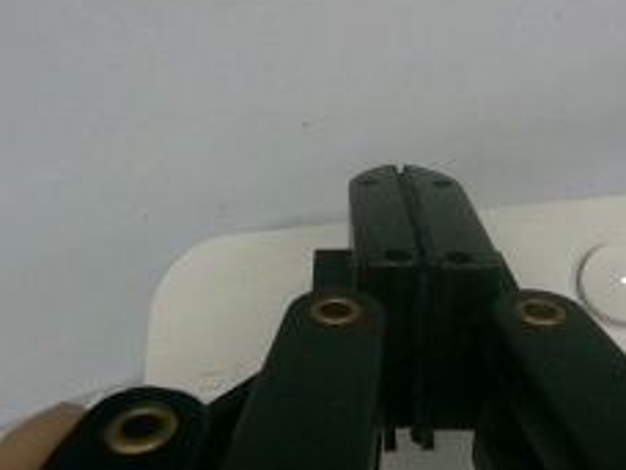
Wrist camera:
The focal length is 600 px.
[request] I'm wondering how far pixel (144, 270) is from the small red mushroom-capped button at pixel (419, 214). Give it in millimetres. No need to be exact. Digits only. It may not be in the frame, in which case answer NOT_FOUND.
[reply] NOT_FOUND
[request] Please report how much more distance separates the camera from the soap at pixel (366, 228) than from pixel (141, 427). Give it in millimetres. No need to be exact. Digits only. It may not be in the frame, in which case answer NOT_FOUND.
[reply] NOT_FOUND
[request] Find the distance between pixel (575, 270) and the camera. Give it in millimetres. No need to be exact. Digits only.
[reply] 110
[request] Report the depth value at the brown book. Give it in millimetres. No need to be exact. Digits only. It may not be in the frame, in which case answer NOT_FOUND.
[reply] NOT_FOUND
